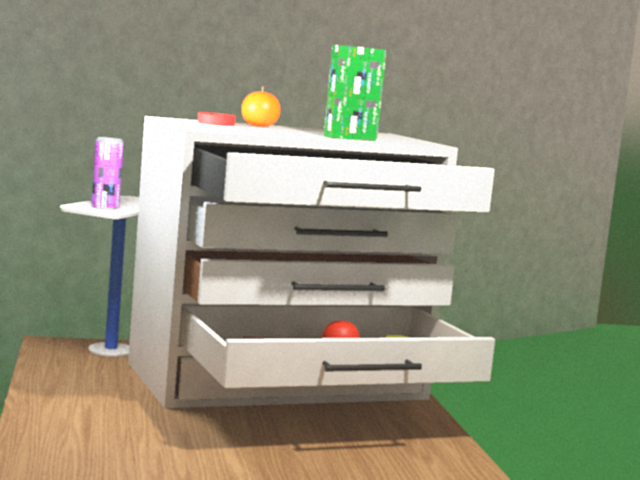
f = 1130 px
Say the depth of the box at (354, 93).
about 2.04 metres
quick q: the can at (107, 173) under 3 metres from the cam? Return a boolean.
true
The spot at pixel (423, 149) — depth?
about 2.07 metres
